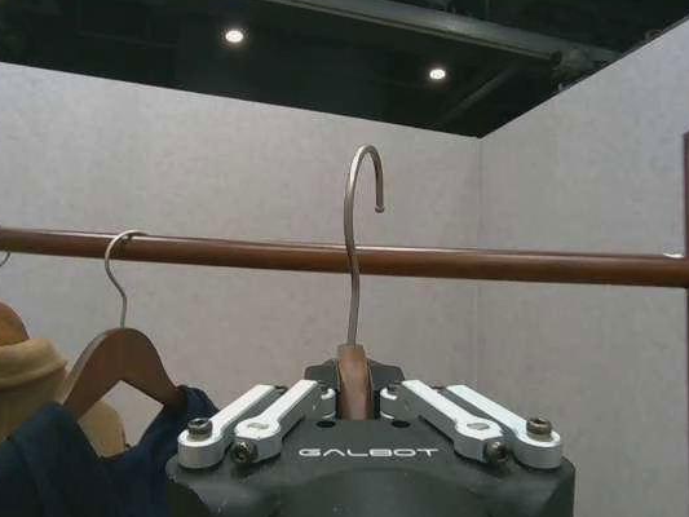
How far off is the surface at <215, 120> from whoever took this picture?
Somewhere near 119.6 cm.
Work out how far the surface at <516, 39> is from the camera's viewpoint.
It's about 308.1 cm away.
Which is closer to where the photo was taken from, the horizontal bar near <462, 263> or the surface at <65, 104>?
The nearer one is the horizontal bar near <462, 263>.
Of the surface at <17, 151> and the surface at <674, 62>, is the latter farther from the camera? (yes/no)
no
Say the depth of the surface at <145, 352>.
42.7 cm, roughly.
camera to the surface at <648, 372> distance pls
It's about 88.5 cm away.
